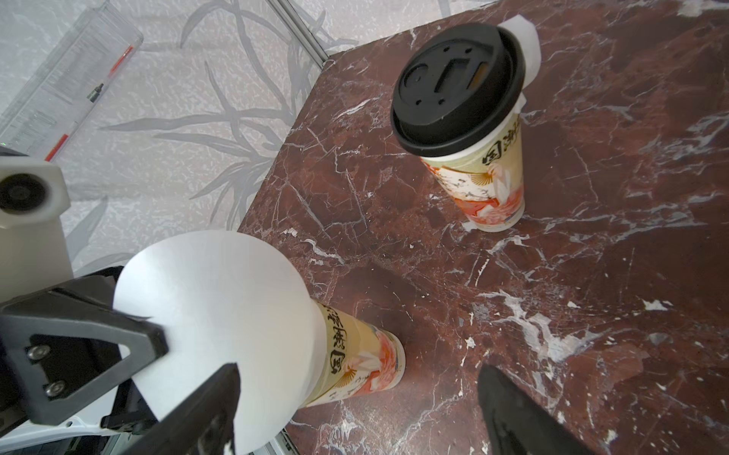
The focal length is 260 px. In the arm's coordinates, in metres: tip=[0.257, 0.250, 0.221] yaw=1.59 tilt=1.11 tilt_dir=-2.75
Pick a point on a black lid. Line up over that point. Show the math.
Black lid: at (461, 79)
Going straight down, the gripper lands at: (488, 384)
Offset right in the image ≈ 0.059 m (measured in the arm's xy plane; from this camera angle, the point appears left of the landing spot)
Offset up in the image ≈ 0.151 m
Image right, in the arm's axes = (cos(yaw), sin(yaw)) = (cos(1.59), sin(1.59)) = (-0.019, 1.000)
Image up, in the arm's axes = (-sin(yaw), cos(yaw)) = (-1.000, -0.019)
Move = offset right · image right + offset up · image up = 0.059 · (-0.019, 1.000) + 0.151 · (-1.000, -0.019) = (-0.152, 0.056) m
Target = tip + move = (0.257, 0.250) + (-0.152, 0.056) = (0.105, 0.306) m
Distance to move = √((-0.152)² + 0.056²) = 0.162 m
Lined up before moving (within 0.02 m)? 0.162 ≥ 0.02, so no
